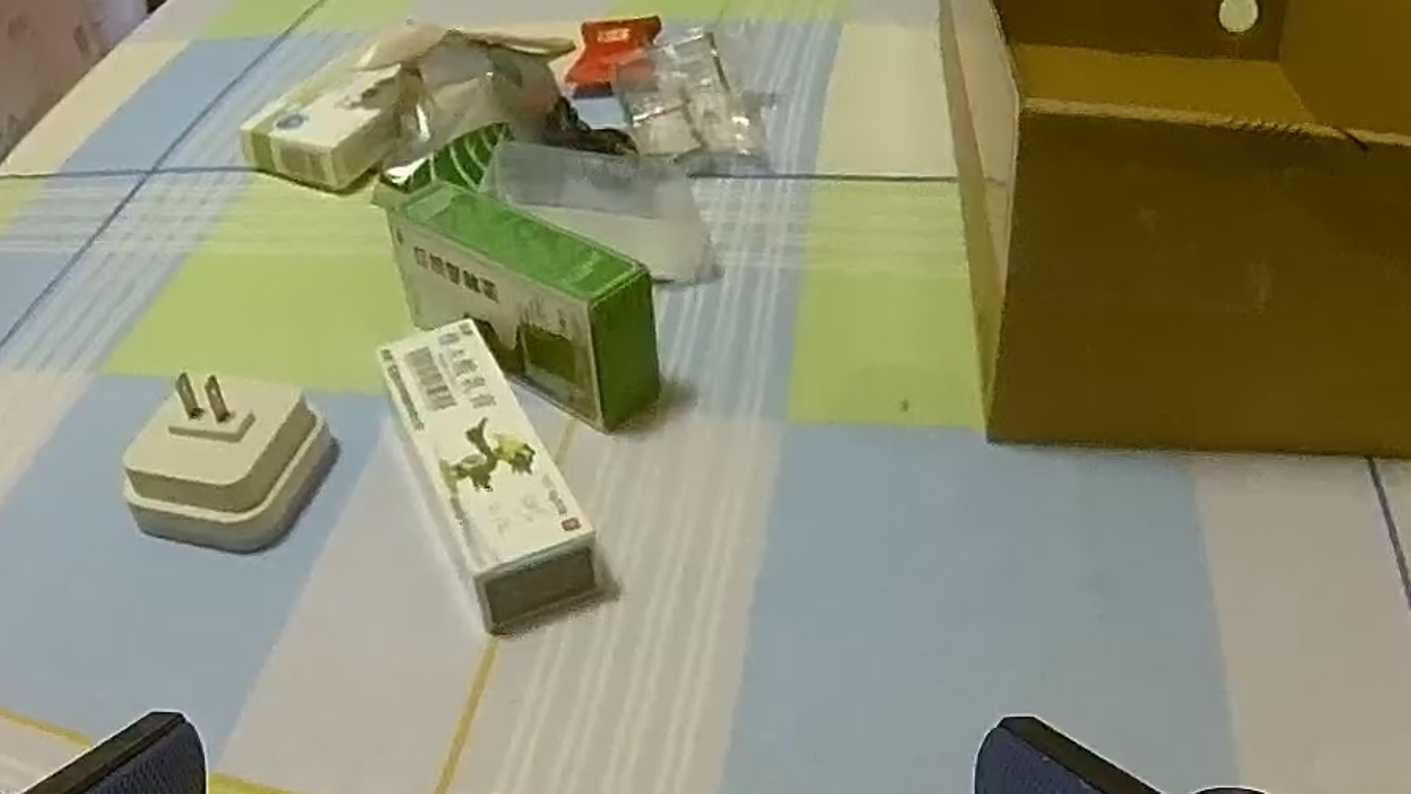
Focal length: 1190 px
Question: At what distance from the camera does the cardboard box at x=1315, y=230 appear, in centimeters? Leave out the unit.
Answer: 30.9

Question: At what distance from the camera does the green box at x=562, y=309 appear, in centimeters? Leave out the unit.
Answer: 39.7

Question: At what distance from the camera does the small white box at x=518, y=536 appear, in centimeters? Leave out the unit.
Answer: 35.1

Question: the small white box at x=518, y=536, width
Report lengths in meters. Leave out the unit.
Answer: 0.040

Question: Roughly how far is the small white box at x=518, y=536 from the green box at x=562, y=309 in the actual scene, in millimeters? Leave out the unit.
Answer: 87

